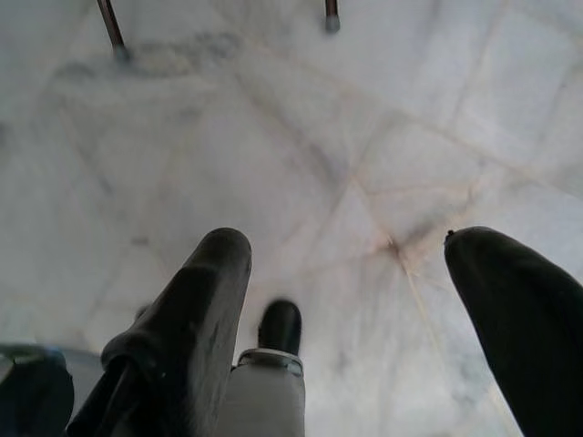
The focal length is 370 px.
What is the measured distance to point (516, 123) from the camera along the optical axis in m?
0.626

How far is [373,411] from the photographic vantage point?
2.047 feet

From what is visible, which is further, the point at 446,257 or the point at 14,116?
the point at 14,116

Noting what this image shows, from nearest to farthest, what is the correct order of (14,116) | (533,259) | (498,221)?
(533,259) → (498,221) → (14,116)

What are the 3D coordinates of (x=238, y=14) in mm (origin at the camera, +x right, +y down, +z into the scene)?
(-100, -381, 679)

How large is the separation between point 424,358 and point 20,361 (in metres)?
0.562

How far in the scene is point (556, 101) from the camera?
2.038 ft

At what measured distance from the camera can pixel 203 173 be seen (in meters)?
0.672

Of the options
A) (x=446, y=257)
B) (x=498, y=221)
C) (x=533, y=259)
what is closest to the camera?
(x=533, y=259)

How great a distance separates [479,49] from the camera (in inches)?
25.12

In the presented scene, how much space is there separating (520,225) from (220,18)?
0.651 m

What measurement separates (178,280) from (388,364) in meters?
0.629

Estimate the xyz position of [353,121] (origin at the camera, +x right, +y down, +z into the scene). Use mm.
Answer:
(111, -172, 651)

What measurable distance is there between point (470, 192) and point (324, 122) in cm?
28.0

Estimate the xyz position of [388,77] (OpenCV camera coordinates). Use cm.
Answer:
(17.2, -25.0, 64.9)

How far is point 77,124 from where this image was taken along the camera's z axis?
721mm

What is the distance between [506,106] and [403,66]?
190 mm

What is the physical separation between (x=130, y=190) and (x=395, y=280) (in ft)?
1.672

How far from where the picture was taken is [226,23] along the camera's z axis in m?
0.681

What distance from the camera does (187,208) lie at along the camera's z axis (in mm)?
672

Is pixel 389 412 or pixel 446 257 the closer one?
pixel 446 257

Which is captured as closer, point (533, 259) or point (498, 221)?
point (533, 259)

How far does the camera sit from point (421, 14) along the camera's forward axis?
2.130 feet
